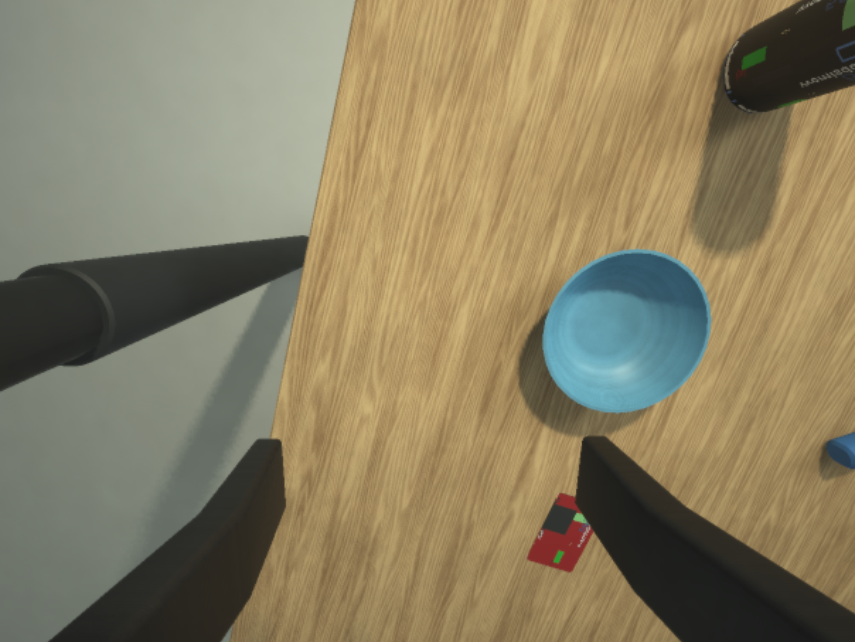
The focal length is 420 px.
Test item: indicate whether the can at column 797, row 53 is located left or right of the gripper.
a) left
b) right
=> b
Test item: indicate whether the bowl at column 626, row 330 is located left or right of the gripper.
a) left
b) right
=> b
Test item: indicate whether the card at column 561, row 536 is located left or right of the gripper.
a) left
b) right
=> b
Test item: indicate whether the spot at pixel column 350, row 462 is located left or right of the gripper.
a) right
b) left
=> b
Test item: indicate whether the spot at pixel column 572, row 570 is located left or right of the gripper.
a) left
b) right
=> b
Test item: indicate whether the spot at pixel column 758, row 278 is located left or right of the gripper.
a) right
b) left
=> a
